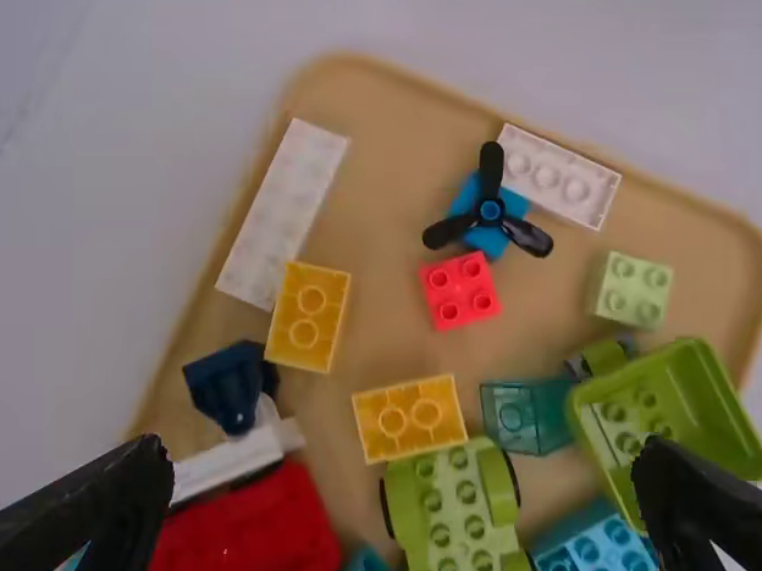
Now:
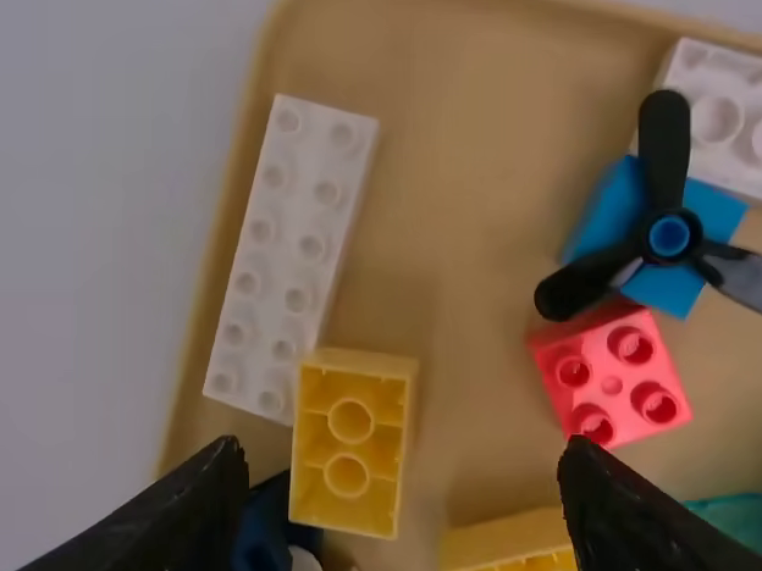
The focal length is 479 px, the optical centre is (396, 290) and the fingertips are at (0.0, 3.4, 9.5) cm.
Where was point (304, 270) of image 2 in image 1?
[295, 213]
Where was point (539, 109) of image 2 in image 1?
[436, 147]
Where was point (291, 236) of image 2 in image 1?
[290, 193]
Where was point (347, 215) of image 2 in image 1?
[325, 186]
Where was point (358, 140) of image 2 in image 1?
[337, 148]
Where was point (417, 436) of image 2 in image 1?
[347, 328]
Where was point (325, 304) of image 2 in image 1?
[304, 234]
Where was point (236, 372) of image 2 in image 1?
[240, 272]
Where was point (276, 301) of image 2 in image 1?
[274, 230]
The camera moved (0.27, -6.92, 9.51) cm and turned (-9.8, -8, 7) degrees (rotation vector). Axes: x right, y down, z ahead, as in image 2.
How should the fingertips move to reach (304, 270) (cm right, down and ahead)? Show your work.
Match in image 1: (295, 213)
Lens distortion: small
Without the rotation = (295, 213) rotated by (9.8, 8, -7) degrees = (347, 138)
Disparity in y = 138 - 270 = -132 px
Pixels from centre = 138 - 290 = -152 px
Depth = (focal length * move down - pixels from centre * move ahead) / disparity = (479 * (-6.92) - (-152) * 9.51) / (-132) = (-3314.68 - (-1445.52)) / (-132) = -1869.16 / (-132) = 14.2 cm
Right of the camera = (x - centre x) * depth / focal length = (304 - 396) * 14.2 / 479 = -2.7 cm
Down from the camera = (y - centre y) * depth / focal length = (270 - 290) * 14.2 / 479 = -0.6 cm
From the fingertips = (right, down, depth) - fingertips = (-2.7, -0.6, 14.2) - (0.0, 3.4, 9.5) = (-2.7, -4.0, 4.7) cm
Between the fingers? no
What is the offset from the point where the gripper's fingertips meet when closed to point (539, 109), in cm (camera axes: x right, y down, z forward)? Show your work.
Match in image 1: (436, 147)
Lens distortion: small
Without the rotation = (436, 147) rotated by (9.8, 8, -7) degrees = (485, 39)
Disparity in y = 39 - 109 = -70 px
Pixels from centre = 39 - 290 = -251 px
Depth = (focal length * move down - pixels from centre * move ahead) / disparity = (479 * (-6.92) - (-251) * 9.51) / (-70) = (-3314.68 - (-2387.01)) / (-70) = -927.67 / (-70) = 13.3 cm
Right of the camera = (x - centre x) * depth / focal length = (539 - 396) * 13.3 / 479 = 4.0 cm
Down from the camera = (y - centre y) * depth / focal length = (109 - 290) * 13.3 / 479 = -5.0 cm
From the fingertips = (right, down, depth) - fingertips = (4.0, -5.0, 13.3) - (0.0, 3.4, 9.5) = (4.0, -8.4, 3.8) cm
Between the fingers? no
